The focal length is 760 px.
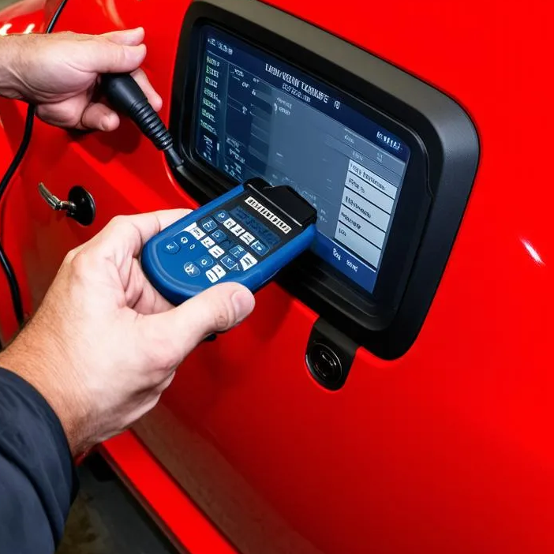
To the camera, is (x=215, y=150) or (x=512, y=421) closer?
(x=512, y=421)

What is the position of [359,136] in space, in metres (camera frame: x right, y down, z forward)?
(0.08, -0.14, 0.75)

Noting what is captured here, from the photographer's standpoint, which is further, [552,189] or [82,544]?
[82,544]

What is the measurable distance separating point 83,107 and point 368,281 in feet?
1.86

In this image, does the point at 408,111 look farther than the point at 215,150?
No

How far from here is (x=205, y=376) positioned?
100 centimetres

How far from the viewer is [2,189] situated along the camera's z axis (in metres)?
1.32

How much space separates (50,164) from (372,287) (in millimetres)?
649

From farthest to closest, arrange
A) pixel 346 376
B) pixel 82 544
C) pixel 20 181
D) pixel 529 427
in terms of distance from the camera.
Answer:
pixel 82 544 > pixel 20 181 > pixel 346 376 > pixel 529 427

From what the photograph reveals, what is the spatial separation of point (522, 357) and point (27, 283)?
1.03m

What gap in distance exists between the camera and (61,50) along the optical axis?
1.08 metres

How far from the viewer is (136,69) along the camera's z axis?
101 cm

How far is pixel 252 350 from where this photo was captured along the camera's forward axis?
0.91 meters

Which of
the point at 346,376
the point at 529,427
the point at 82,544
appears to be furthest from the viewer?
the point at 82,544

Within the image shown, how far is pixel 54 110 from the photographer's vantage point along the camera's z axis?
1.14m

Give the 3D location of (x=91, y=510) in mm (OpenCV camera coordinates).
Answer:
(-414, 520, 1702)

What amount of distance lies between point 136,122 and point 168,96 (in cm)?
5

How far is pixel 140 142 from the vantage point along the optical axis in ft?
3.38

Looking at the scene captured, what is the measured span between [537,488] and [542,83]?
36cm

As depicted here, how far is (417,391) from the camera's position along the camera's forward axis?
74 cm

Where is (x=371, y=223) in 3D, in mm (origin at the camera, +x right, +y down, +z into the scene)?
(95, -54, 768)

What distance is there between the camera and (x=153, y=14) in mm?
980

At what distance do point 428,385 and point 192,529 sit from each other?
24.3 inches
